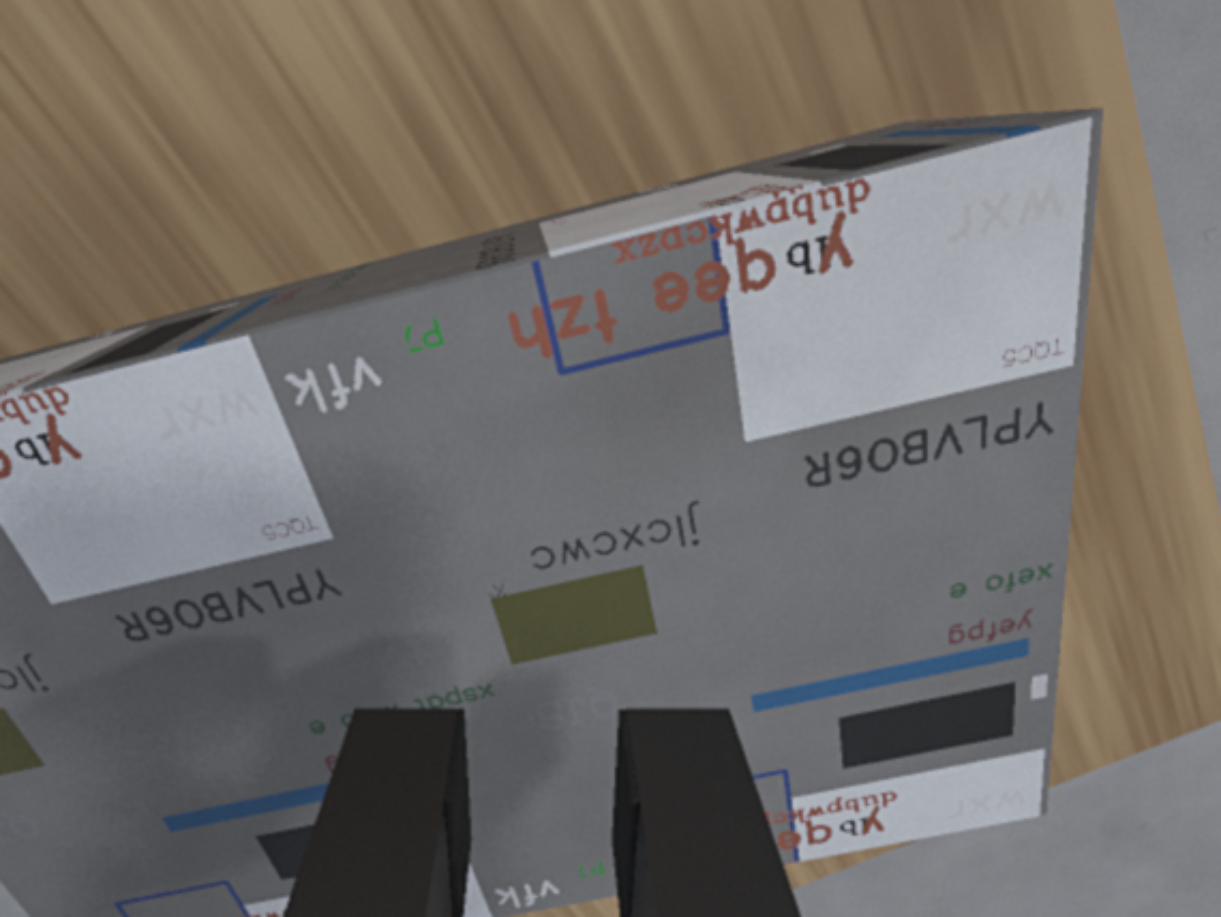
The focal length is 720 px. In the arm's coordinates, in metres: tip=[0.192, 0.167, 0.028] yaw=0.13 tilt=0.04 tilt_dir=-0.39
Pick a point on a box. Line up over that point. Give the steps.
Box: pixel (502, 538)
Where the gripper would land: (533, 595)
Gap right in the picture ≈ -0.005 m
Gap up in the picture ≈ 0.013 m
Picture right, in the arm's axes = (cos(yaw), sin(yaw)) = (cos(0.13), sin(0.13)) = (0.992, 0.130)
Picture up, in the arm's axes = (-sin(yaw), cos(yaw)) = (-0.130, 0.992)
Move = gap right × picture right + gap up × picture up = -0.005 × (0.992, 0.130) + 0.013 × (-0.130, 0.992) = (-0.007, 0.012) m
Target = tip + move = (0.192, 0.167) + (-0.007, 0.012) = (0.185, 0.179) m
Distance to move = √((-0.007)² + 0.012²) = 0.014 m
Lined up to begin with (within 0.02 m)? 0.014 < 0.02, so yes
